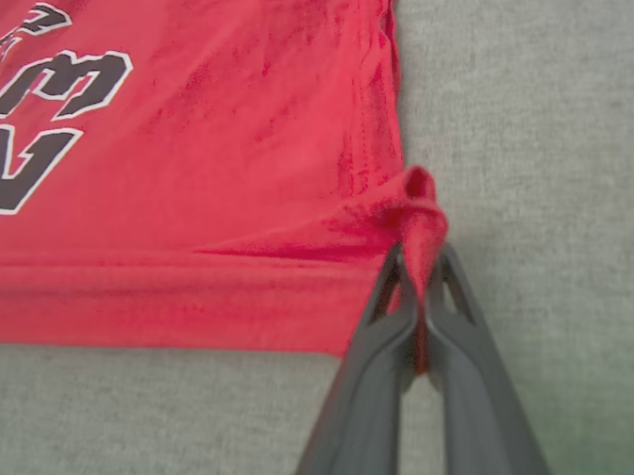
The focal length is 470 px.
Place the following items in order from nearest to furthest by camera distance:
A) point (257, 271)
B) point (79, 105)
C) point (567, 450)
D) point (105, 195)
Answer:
point (567, 450) → point (257, 271) → point (105, 195) → point (79, 105)

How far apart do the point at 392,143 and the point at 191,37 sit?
0.117 m

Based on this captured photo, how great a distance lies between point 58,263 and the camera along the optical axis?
0.570 feet

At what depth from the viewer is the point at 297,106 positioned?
0.171m

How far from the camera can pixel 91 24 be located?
10.57 inches

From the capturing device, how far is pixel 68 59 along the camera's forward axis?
255 mm

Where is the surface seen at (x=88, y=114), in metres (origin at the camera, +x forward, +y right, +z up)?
(0.218, -0.095, 0.053)

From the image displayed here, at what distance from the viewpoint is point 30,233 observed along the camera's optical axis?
19.2 centimetres

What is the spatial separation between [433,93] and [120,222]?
11.6 cm

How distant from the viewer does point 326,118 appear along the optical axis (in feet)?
0.532

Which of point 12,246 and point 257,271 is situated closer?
point 257,271

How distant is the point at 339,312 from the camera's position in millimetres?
127

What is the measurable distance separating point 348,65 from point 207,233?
0.078 m

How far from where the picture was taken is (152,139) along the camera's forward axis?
0.611 feet

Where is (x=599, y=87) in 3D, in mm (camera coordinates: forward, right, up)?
(129, 88, 48)

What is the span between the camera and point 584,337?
102 millimetres

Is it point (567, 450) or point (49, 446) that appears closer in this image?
point (567, 450)

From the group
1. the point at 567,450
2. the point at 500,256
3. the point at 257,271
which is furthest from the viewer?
the point at 257,271

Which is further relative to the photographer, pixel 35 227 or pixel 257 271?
pixel 35 227

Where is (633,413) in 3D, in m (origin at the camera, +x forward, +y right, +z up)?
(0.092, 0.071, -0.040)

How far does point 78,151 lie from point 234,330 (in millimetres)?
111

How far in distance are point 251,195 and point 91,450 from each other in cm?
8.8

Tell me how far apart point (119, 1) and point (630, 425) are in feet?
0.995
